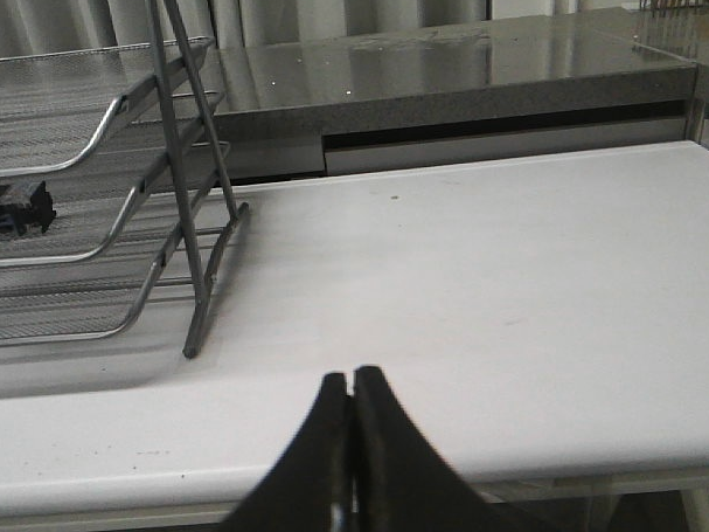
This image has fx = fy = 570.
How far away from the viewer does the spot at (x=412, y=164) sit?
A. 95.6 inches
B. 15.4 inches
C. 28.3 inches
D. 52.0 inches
C
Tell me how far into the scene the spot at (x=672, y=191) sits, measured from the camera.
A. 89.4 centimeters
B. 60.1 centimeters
B
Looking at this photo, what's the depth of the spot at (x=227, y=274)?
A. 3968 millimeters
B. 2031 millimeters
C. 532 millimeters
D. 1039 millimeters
C
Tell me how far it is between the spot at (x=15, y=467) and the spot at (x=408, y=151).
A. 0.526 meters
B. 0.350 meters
A
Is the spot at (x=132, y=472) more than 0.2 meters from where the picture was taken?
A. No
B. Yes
B
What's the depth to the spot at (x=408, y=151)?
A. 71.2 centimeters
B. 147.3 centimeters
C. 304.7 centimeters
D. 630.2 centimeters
A
